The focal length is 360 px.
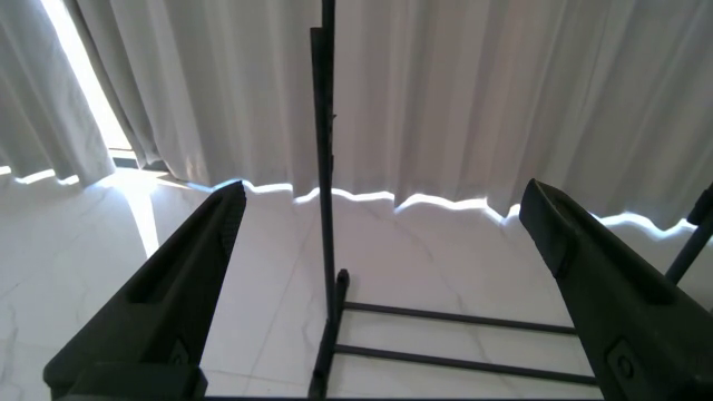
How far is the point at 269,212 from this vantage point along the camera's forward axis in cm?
142.3

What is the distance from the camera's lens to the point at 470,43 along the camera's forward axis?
3.751 feet

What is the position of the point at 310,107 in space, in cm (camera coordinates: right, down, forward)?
(-16.7, -34.9, 132.5)

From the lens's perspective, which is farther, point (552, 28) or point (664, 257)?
point (664, 257)

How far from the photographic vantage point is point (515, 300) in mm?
1081

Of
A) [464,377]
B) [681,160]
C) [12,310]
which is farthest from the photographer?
[681,160]

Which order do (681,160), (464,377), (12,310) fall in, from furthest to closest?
(681,160), (12,310), (464,377)

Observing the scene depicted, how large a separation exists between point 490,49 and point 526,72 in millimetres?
138

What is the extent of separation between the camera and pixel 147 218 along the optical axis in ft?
4.48

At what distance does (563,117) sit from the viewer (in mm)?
1207

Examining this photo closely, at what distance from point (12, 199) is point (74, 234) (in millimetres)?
426

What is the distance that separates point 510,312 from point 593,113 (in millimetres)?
711

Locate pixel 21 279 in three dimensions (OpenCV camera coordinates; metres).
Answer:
(-1.040, 0.238, 1.107)

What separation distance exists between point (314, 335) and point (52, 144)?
1.37 m

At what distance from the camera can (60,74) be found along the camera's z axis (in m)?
1.33

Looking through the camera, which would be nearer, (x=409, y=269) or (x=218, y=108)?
(x=409, y=269)

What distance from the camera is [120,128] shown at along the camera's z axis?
4.911 ft

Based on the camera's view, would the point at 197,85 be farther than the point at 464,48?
Yes

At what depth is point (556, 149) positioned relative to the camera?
4.149 ft

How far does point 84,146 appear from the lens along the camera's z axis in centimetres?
147.1

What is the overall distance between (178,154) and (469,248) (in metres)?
1.23

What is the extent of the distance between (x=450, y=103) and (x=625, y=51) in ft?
1.73

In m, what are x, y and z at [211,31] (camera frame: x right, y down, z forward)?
(-0.497, -0.587, 1.226)
